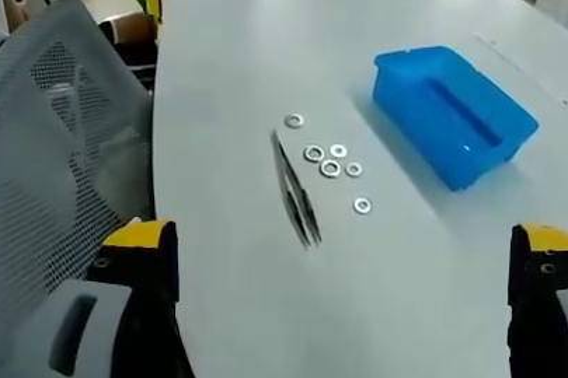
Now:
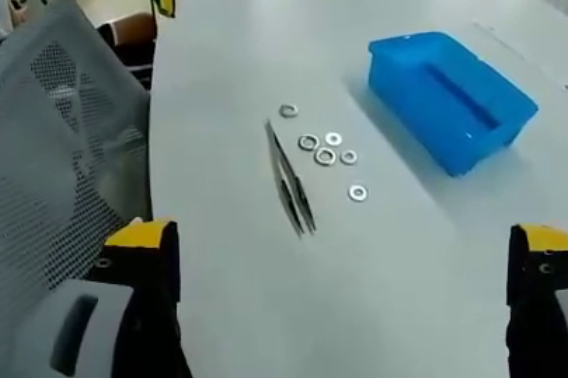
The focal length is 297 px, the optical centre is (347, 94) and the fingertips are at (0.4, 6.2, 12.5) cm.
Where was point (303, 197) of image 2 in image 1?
[309, 209]
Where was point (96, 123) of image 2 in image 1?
[94, 123]
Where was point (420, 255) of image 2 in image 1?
[422, 267]
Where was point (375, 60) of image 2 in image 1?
[380, 74]
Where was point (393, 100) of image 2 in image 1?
[396, 113]
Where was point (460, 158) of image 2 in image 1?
[462, 173]
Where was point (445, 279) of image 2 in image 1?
[446, 290]
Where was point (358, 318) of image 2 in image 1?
[361, 327]
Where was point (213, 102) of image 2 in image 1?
[217, 109]
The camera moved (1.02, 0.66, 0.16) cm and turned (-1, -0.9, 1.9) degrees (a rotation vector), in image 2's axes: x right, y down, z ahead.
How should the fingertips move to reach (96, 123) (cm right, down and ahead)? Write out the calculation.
Same point in image 1: (94, 123)
Lens distortion: too large to triangulate
Depth ≈ 21.2 cm
Right of the camera ≈ -24.5 cm
Down from the camera ≈ 2.8 cm
From the fingertips = (right, down, depth) - fingertips = (-24.5, 2.8, 21.2) - (0.4, 6.2, 12.5) = (-24.9, -3.4, 8.7) cm
Would the fingertips close on that exact spot? no
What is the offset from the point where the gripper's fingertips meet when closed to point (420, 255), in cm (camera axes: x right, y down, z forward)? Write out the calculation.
Same point in image 1: (422, 267)
Lens distortion: too large to triangulate
Depth ≈ 19.4 cm
Right of the camera ≈ 5.5 cm
Down from the camera ≈ 12.0 cm
From the fingertips = (right, down, depth) - fingertips = (5.5, 12.0, 19.4) - (0.4, 6.2, 12.5) = (5.1, 5.8, 6.9) cm
Would the fingertips close on that exact spot? no
